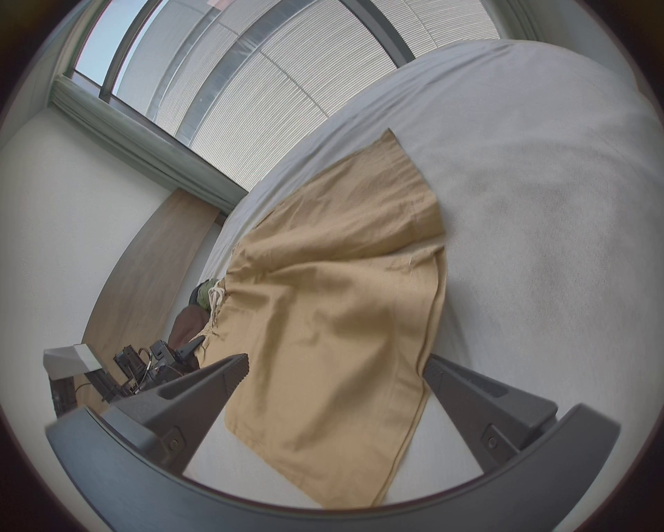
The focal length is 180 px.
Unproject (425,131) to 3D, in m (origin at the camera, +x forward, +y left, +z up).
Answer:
(0.193, -0.128, 0.182)

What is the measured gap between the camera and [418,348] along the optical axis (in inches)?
3.64

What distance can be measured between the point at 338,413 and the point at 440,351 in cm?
8.8

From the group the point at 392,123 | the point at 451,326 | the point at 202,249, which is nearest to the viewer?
the point at 451,326

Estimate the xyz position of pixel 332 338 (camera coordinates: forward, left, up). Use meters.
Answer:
(0.150, -0.001, -0.064)

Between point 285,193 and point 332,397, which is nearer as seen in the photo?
point 332,397

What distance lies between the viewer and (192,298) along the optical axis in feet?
1.684

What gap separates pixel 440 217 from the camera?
0.121 metres

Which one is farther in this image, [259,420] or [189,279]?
[189,279]

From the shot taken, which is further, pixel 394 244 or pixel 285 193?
pixel 285 193

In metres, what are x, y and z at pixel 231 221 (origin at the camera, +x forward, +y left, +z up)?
(1.004, 0.617, 0.270)

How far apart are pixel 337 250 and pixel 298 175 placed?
15.00 inches

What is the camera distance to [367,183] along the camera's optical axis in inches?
8.54

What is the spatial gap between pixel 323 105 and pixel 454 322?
1291 mm

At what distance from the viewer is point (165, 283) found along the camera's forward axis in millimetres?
775

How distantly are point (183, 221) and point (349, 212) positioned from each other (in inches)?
51.75

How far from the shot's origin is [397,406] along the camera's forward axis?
0.093m

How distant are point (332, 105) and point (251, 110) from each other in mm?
505

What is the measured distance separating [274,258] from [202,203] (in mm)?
1403

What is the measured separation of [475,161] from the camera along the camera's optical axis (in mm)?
125

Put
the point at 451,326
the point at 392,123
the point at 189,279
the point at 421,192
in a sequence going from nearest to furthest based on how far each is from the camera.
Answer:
the point at 451,326 → the point at 421,192 → the point at 392,123 → the point at 189,279

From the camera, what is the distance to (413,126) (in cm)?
21.9

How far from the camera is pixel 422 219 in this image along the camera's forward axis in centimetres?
12.6
